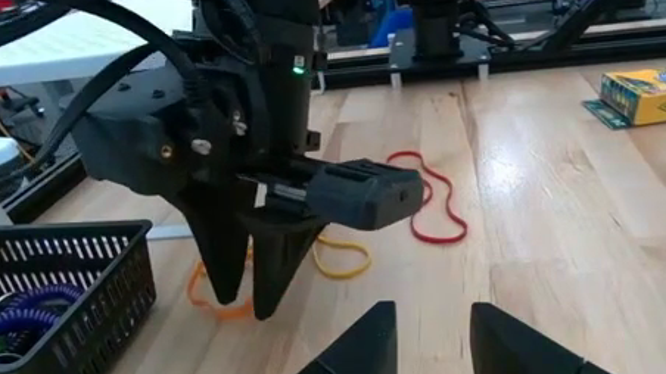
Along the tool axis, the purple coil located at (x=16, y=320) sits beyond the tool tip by 131 mm.
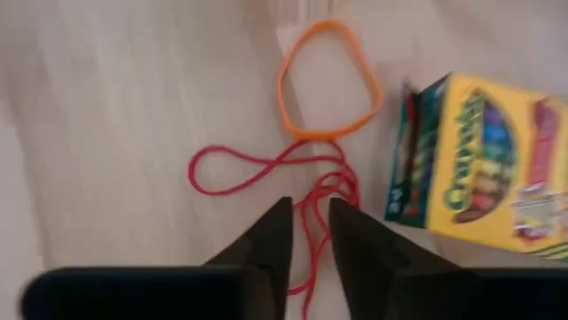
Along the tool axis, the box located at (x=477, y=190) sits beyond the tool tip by 12 mm.
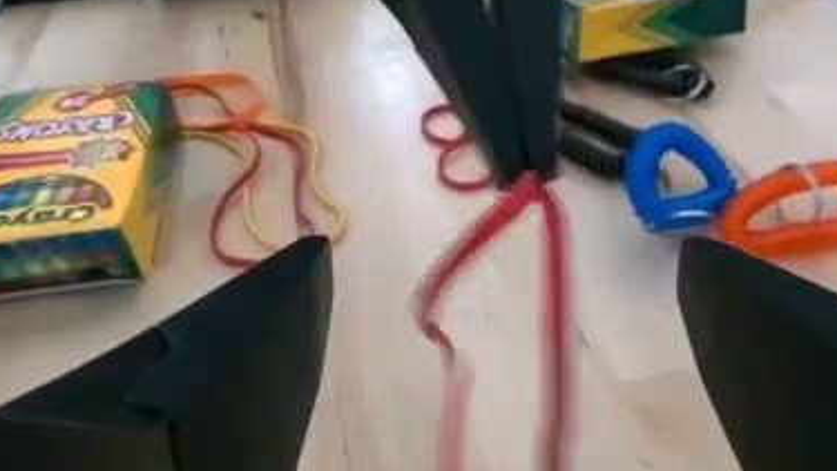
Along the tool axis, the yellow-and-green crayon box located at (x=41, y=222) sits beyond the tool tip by 124 mm.
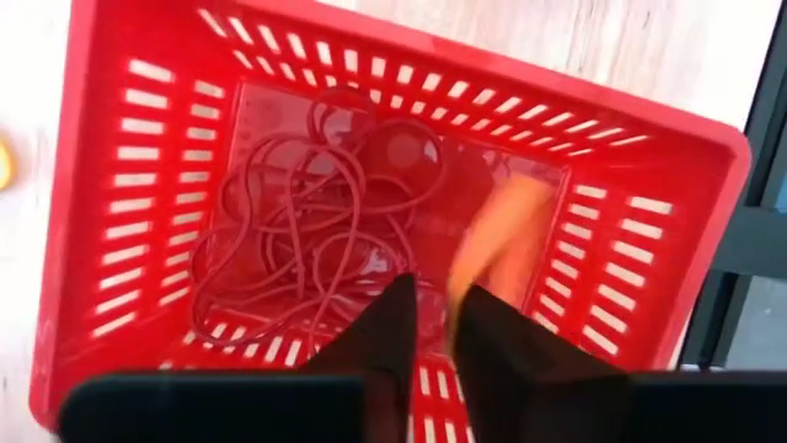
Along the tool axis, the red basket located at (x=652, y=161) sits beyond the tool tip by 11 mm.
